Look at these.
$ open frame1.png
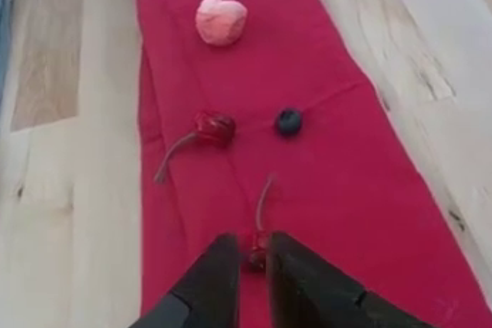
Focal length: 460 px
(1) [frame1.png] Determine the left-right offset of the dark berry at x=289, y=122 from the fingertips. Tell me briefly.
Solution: Estimate: 3.2 cm right.
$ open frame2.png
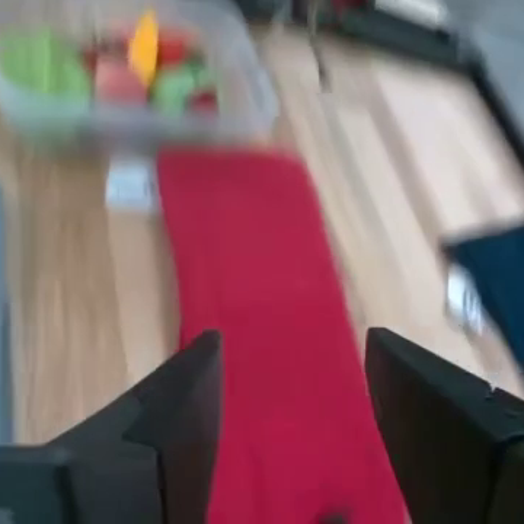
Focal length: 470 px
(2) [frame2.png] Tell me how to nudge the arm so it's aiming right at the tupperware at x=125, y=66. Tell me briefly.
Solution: 8.3 cm left and 6.8 cm up should do it.
